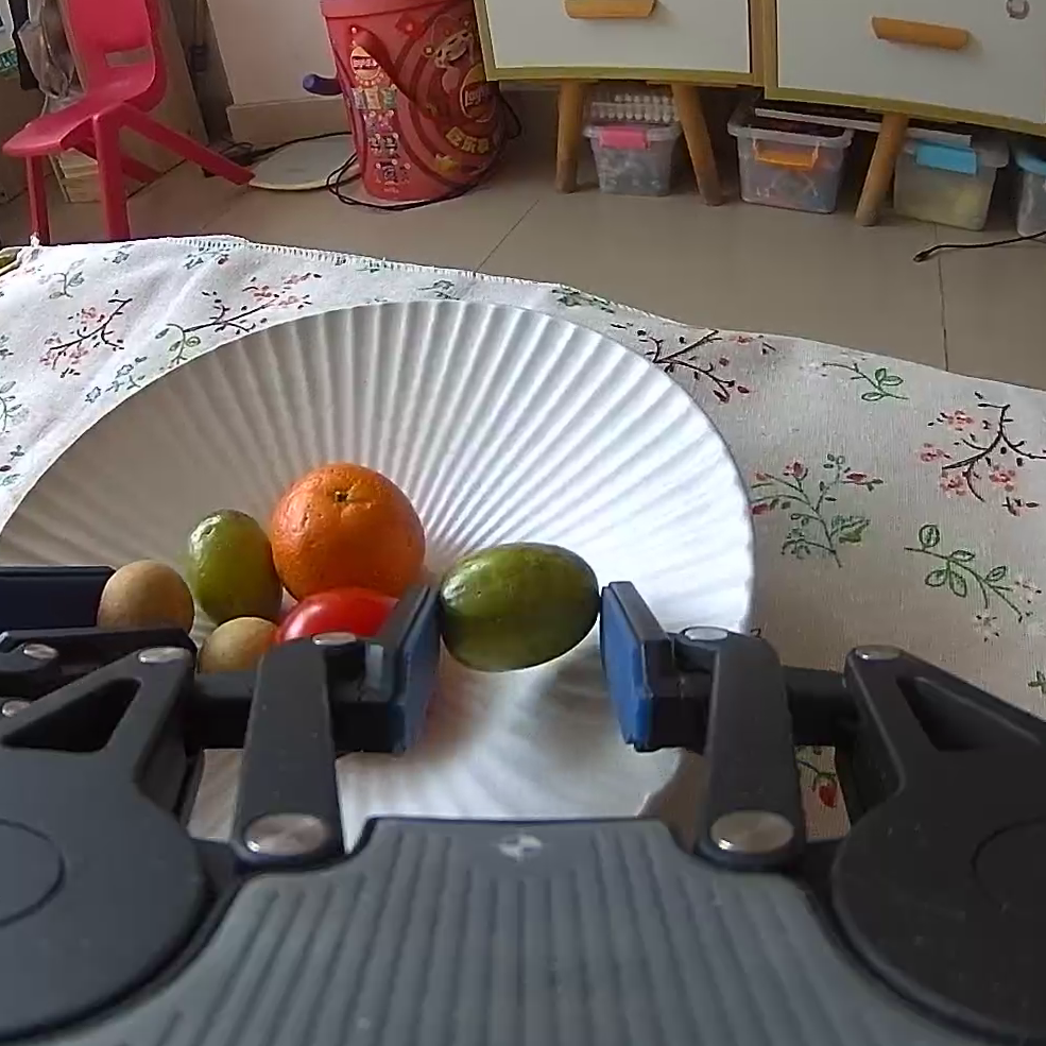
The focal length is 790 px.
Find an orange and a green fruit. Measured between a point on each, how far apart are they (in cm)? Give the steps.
Orange: pixel (343, 525), depth ≈ 19.6 cm
Green fruit: pixel (520, 601), depth ≈ 13.9 cm
Gap in the image plane ≈ 4.5 cm
Depth gap = 19.6 − 13.9 = 5.7 cm
Straight-line distance = √(gap in the image plane² + depth gap²) = √(4.5² + 5.7²) = 7.3 cm
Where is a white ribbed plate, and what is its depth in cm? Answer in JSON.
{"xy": [514, 424], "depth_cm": 23.7}
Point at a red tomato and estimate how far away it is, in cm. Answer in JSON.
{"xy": [338, 611], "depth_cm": 17.4}
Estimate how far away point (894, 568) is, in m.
0.213
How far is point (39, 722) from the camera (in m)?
0.068
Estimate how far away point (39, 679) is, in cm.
12.8
